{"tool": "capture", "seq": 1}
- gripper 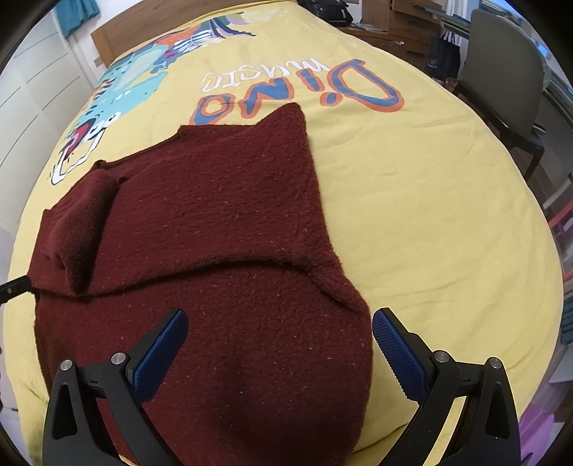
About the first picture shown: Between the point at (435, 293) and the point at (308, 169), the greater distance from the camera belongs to the point at (308, 169).
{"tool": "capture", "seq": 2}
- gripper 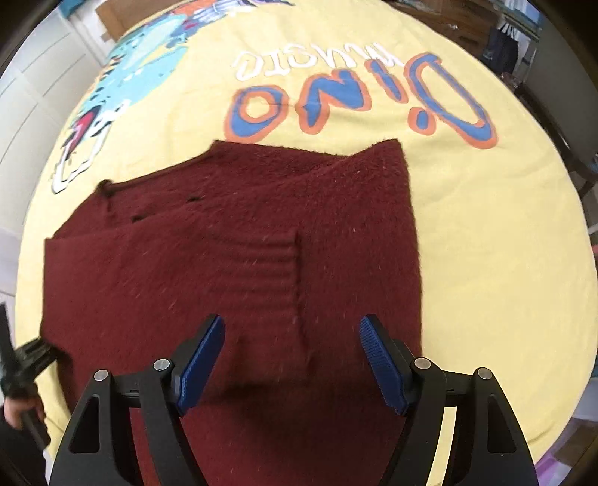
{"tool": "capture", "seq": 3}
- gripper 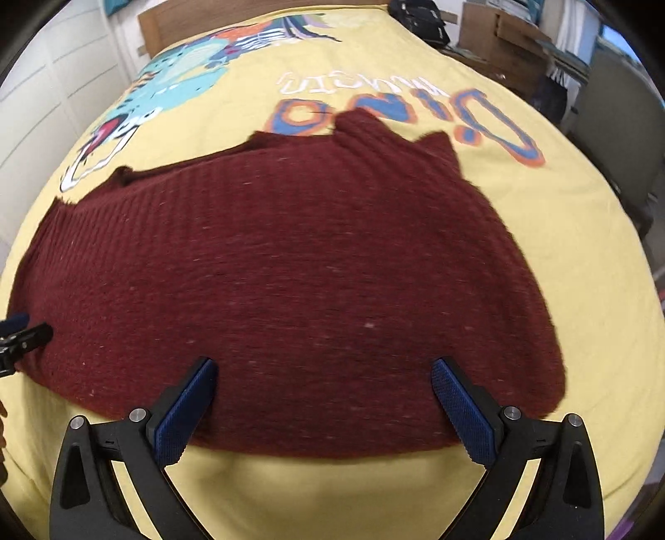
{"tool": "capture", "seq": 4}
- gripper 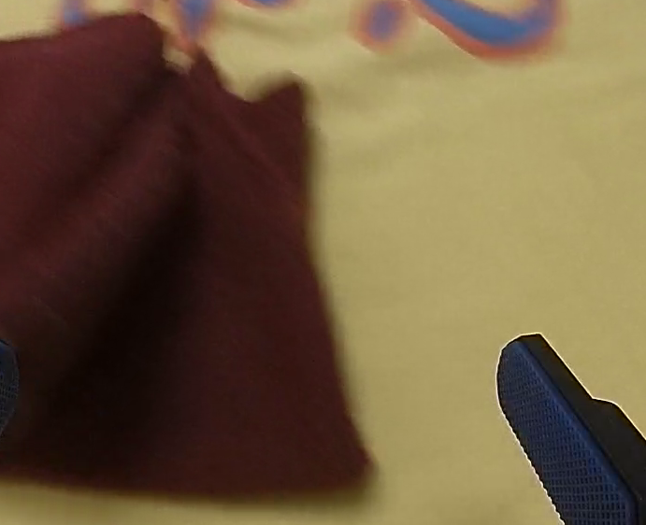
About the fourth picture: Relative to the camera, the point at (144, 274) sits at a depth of 0.264 metres.
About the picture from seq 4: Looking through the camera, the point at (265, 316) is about 0.266 metres away.
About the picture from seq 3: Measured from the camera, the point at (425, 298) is 0.117 metres away.
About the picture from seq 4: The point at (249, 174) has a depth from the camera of 0.278 metres.
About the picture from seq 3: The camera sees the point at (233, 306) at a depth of 0.118 metres.
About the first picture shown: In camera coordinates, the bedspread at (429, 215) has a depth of 0.182 metres.
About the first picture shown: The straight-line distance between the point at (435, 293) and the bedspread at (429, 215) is 0.077 metres.
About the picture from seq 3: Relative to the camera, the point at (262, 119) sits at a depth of 0.241 metres.
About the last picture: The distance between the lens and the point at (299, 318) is 0.267 metres.
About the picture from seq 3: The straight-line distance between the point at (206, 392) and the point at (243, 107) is 0.337 metres.
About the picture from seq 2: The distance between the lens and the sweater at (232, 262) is 0.173 metres.
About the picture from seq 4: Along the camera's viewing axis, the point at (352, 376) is 0.269 metres out.
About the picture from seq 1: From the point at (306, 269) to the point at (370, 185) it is 0.108 metres.
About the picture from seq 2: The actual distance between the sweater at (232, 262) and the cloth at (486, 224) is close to 0.227 metres.
